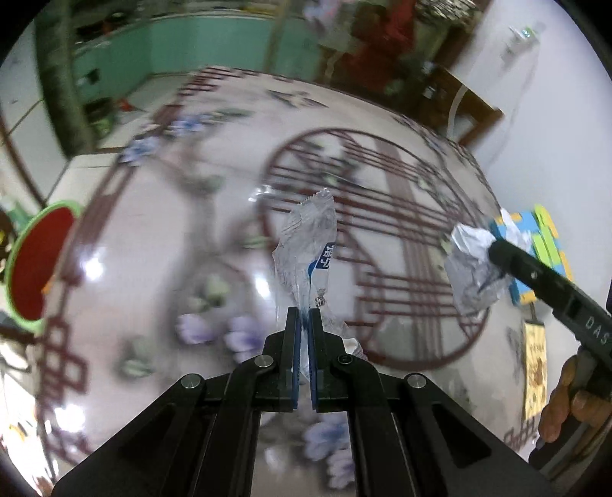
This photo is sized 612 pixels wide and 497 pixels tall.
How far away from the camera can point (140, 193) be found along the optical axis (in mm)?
232

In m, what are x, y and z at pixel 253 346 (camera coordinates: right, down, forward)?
(-0.044, 0.085, 0.194)

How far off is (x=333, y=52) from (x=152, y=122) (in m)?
0.89

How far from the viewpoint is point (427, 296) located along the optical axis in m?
0.27

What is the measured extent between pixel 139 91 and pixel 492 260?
270.5 centimetres

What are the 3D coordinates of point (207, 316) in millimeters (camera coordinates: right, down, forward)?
(-85, 59, 195)

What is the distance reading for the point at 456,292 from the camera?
0.492ft

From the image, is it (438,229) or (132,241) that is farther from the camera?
(438,229)

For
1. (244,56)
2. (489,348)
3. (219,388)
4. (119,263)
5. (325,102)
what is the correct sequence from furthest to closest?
(244,56)
(325,102)
(489,348)
(119,263)
(219,388)

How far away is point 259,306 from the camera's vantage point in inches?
8.39

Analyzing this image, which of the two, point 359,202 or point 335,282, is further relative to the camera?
point 359,202

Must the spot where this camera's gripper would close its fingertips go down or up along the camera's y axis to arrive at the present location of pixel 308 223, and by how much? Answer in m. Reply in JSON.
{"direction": "up", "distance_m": 0.048}

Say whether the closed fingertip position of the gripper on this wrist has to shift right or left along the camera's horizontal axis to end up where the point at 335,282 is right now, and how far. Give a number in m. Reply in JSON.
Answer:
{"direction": "right", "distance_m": 0.036}

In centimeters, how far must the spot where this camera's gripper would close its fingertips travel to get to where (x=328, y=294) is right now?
11.0

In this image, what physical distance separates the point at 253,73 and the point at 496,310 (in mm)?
739

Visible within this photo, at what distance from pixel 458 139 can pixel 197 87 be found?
0.82 metres

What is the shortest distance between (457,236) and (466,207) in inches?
14.88

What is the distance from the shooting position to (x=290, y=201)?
282 millimetres

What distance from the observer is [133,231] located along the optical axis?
209mm

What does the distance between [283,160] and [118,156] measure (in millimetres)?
255

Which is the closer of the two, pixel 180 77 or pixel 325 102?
pixel 325 102

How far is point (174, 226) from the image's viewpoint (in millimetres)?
226

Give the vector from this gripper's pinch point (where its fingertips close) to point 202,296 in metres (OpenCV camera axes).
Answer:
(-0.092, 0.008, 0.072)

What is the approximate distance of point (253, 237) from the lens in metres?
0.24

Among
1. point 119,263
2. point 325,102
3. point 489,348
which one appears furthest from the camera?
point 325,102

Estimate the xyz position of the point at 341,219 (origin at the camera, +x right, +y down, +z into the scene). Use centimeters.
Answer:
(4.9, -4.0, 29.0)

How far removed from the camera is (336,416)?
17.9 centimetres
